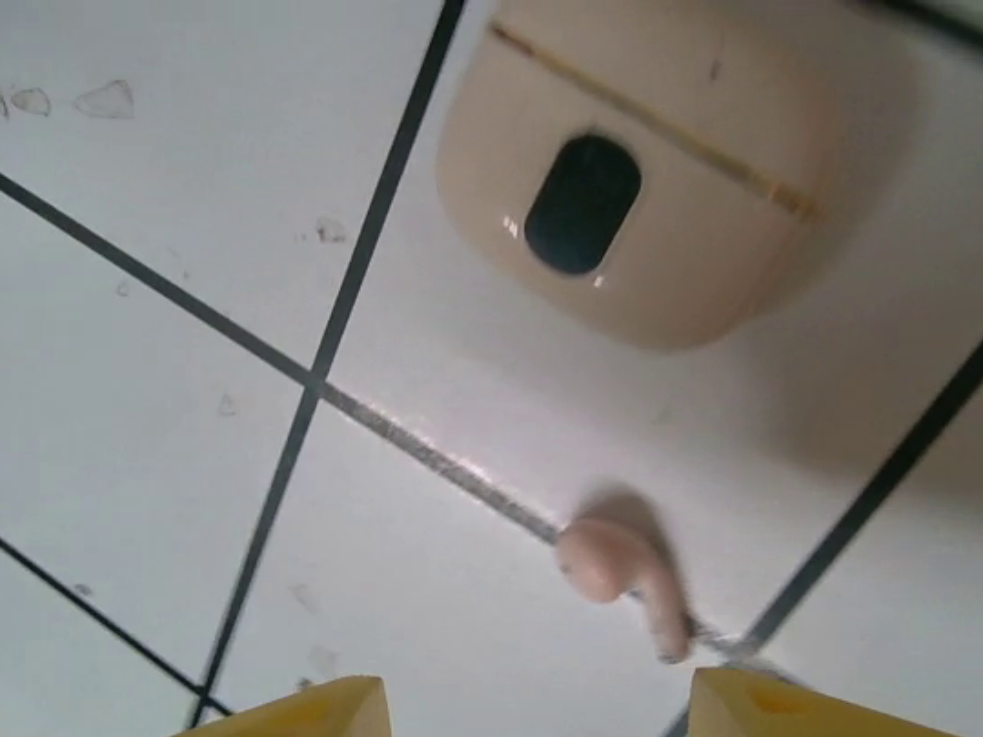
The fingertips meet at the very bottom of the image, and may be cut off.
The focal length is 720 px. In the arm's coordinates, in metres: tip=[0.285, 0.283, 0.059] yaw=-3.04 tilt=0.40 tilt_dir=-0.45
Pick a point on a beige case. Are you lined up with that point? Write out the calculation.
Beige case: pixel (725, 128)
Spot straight below the gripper: (612, 574)
Error right in the image: about 0.018 m
Error up in the image: about 0.073 m
Image right, in the arm's axes = (cos(yaw), sin(yaw)) = (cos(-3.04), sin(-3.04)) = (-0.995, -0.101)
Image up, in the arm's axes = (-sin(yaw), cos(yaw)) = (0.101, -0.995)
Move = error right * image right + error up * image up = 0.018 * (-0.995, -0.101) + 0.073 * (0.101, -0.995) = (-0.011, -0.074) m
Goal = tip + move = (0.285, 0.283) + (-0.011, -0.074) = (0.274, 0.209) m
Length of the move = sqrt((-0.011)^2 + (-0.074)^2) = 0.075 m
Lined up (within 0.02 m)? 0.075 >= 0.02, so no
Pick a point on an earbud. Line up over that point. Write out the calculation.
Earbud: pixel (607, 559)
Spot straight below the gripper: (612, 574)
Error right in the image: about -0.002 m
Error up in the image: about 0.003 m
Image right, in the arm's axes = (cos(yaw), sin(yaw)) = (cos(-3.04), sin(-3.04)) = (-0.995, -0.101)
Image up, in the arm's axes = (-sin(yaw), cos(yaw)) = (0.101, -0.995)
Move = error right * image right + error up * image up = -0.002 * (-0.995, -0.101) + 0.003 * (0.101, -0.995) = (0.002, -0.003) m
Goal = tip + move = (0.285, 0.283) + (0.002, -0.003) = (0.287, 0.280) m
Length of the move = sqrt(0.002^2 + (-0.003)^2) = 0.004 m
Lined up before moving (within 0.02 m)? 0.004 < 0.02, so yes
